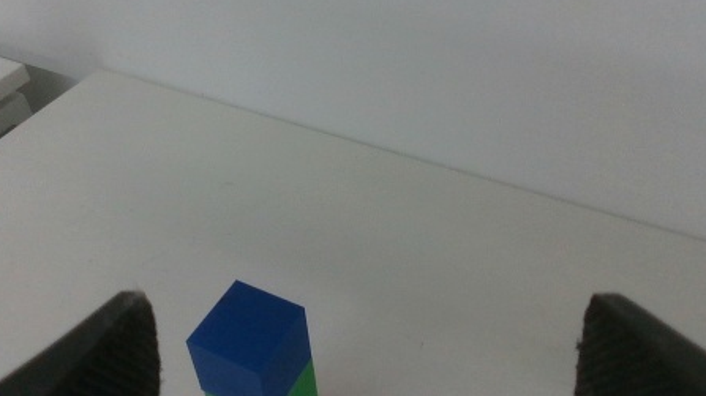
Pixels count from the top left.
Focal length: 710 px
Q1. camera view, up or down, to get the fingers pointed at the blue cube
A1. Down

Q2. how far left-right is the blue cube relative to the hand
A2. 53 mm to the left

Q3. How far should the end effector advance along its axis to be level with the blue cube?
A3. Roughly 228 mm

